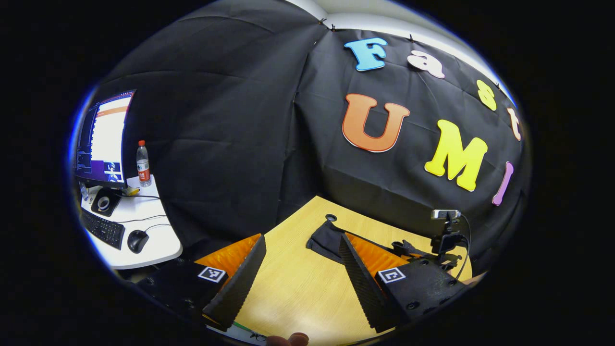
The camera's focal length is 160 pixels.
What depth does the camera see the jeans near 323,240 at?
46.8 cm

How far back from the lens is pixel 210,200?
69.6 cm

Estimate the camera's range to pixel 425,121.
50.3 cm

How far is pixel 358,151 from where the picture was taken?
69.4 cm

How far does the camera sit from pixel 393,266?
7.5 cm

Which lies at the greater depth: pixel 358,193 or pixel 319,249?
pixel 358,193

